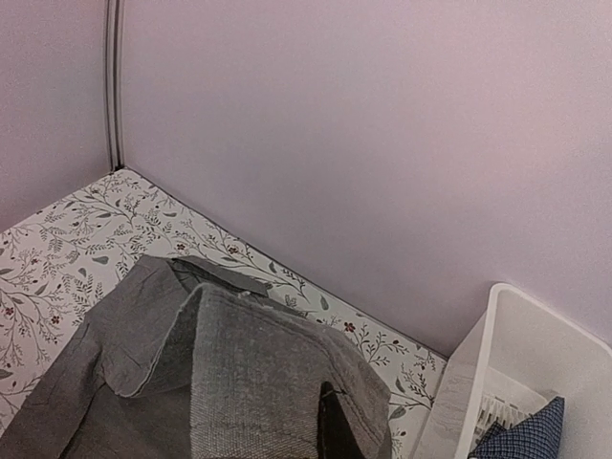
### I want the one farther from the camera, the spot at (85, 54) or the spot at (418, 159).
The spot at (85, 54)

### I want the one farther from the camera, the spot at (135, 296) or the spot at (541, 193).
The spot at (135, 296)

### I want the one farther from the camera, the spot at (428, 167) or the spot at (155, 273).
The spot at (155, 273)

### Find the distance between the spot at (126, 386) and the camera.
Around 12.8 in

